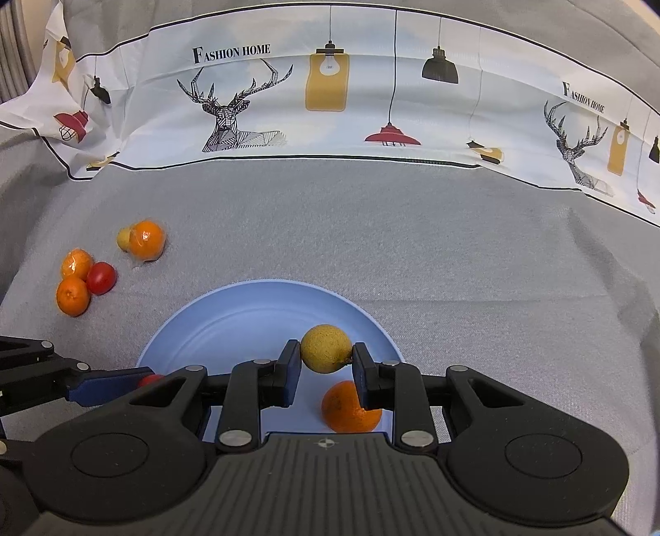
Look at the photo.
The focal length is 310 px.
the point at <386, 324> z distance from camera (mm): 244
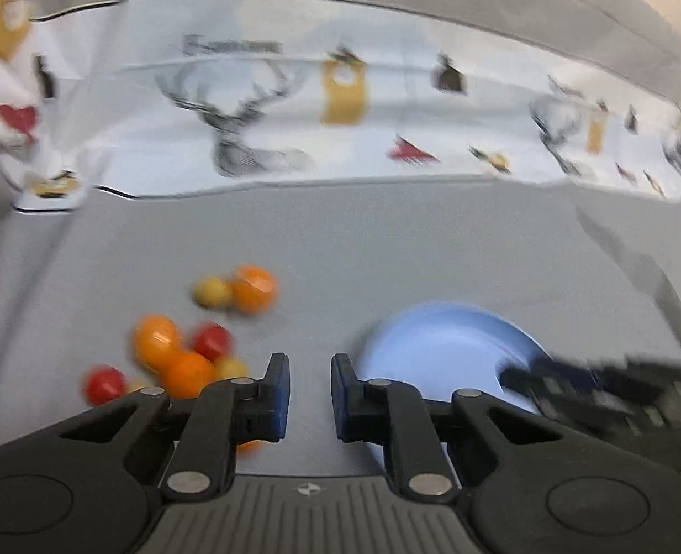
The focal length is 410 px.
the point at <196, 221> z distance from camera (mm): 394
